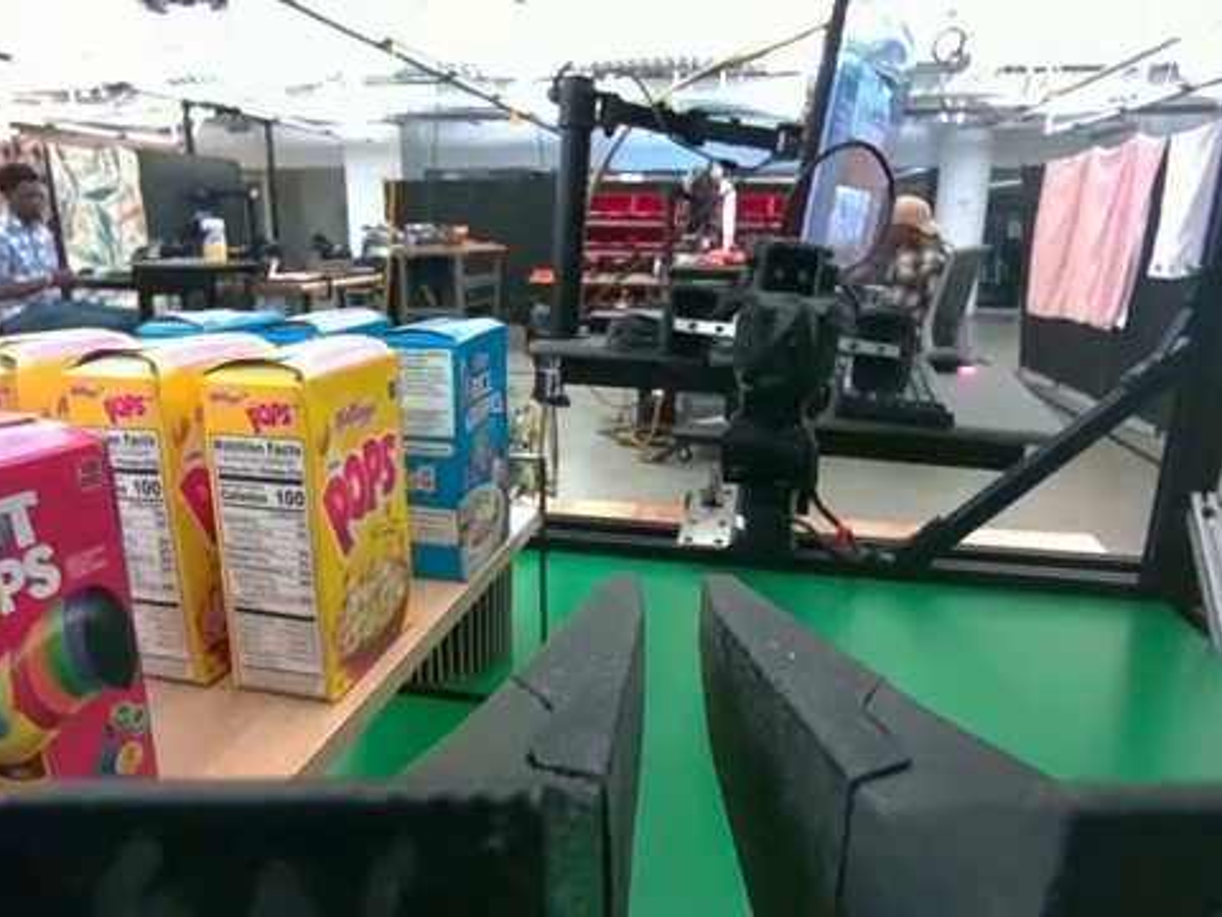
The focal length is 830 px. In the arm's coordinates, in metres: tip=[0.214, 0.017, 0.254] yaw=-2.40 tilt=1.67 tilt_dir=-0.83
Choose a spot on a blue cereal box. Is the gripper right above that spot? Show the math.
Blue cereal box: pixel (451, 352)
Where the gripper would land: below the picture
Error right in the picture ≈ -0.075 m
Error up in the picture ≈ 0.266 m
Picture right, in the arm's axes = (cos(yaw), sin(yaw)) = (cos(-2.40), sin(-2.40)) = (-0.737, -0.675)
Picture up, in the arm's axes = (-sin(yaw), cos(yaw)) = (0.675, -0.737)
Move = error right × picture right + error up × picture up = -0.075 × (-0.737, -0.675) + 0.266 × (0.675, -0.737) = (0.235, -0.145) m
New position = tip + move = (0.214, 0.017) + (0.235, -0.145) = (0.449, -0.128) m
Length of the move = √(0.235² + (-0.145)²) = 0.276 m
Lined up (within 0.02 m)? 0.276 ≥ 0.02, so no
